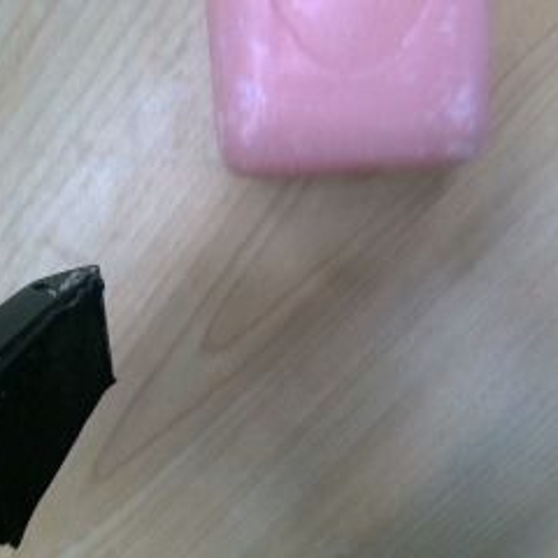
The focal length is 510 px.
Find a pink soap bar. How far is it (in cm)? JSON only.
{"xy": [352, 77], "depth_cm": 9.1}
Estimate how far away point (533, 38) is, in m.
0.115
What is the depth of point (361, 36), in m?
0.089
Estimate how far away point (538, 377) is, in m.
0.132
